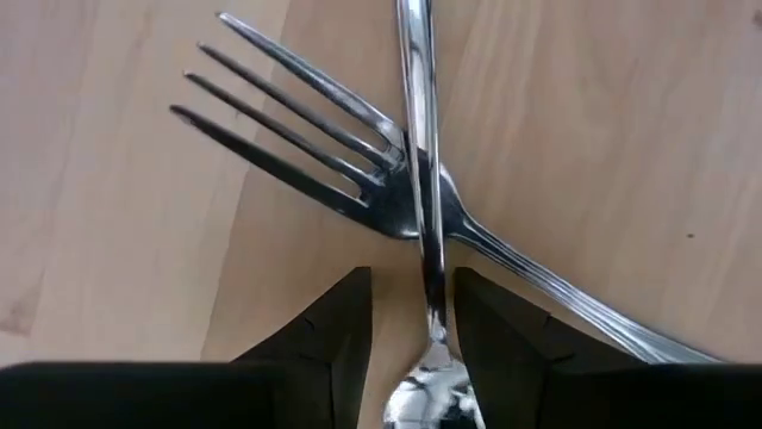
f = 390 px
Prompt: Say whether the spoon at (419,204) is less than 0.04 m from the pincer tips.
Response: yes

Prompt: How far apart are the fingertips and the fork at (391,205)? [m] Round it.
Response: roughly 0.03 m

